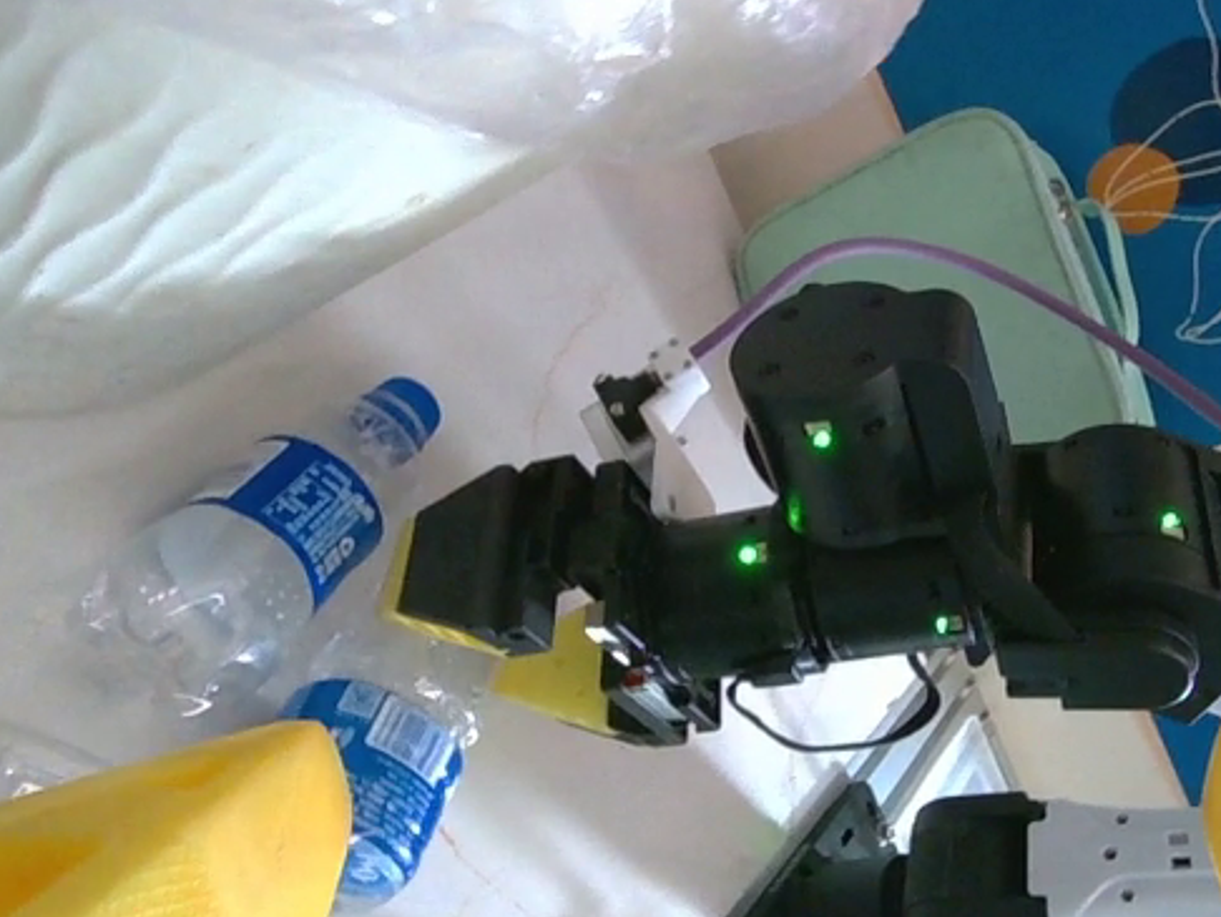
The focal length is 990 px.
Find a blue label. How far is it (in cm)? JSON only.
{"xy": [400, 754], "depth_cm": 31.3}
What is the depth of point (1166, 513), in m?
0.280
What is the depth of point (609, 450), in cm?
38.3
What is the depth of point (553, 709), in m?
0.391
